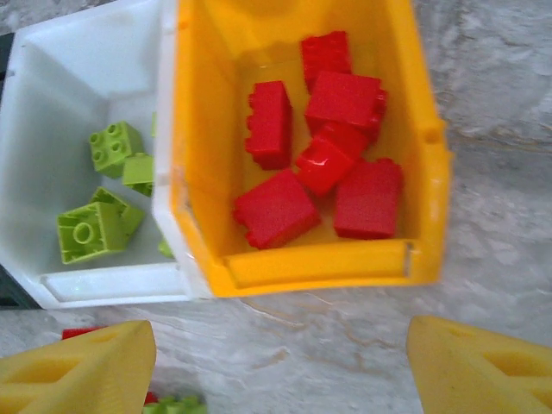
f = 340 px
Do we move right or left to line up with the green lego near column 116, row 142? Answer in a sentence.
To line up with the green lego near column 116, row 142, the gripper must shift left.

Robot, how far up or down in your own frame do you need to shift to line up with the green lego near column 116, row 142? Answer in a sentence.
In the gripper frame, the green lego near column 116, row 142's up/down displacement from the approach line is 0.010 m up.

How far forward of the tool tip is the white bin near column 89, row 69, along the tool axis? Answer in a sentence.
The forward distance from the fingertips along the approach axis to the white bin near column 89, row 69 is 0.197 m.

